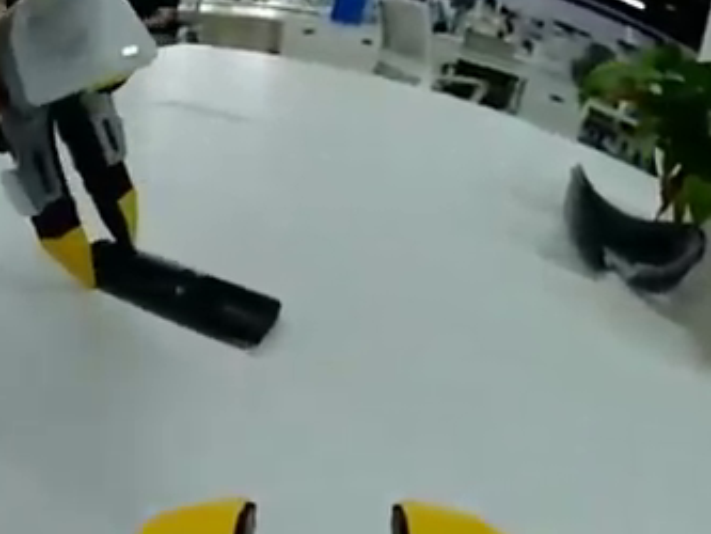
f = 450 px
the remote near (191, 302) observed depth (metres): 0.264
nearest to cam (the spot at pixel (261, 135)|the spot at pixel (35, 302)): spot at pixel (35, 302)
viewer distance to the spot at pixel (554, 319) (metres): 0.345
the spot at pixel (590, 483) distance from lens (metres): 0.216
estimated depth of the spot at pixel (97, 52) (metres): 0.178
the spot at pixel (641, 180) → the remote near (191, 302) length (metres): 0.979
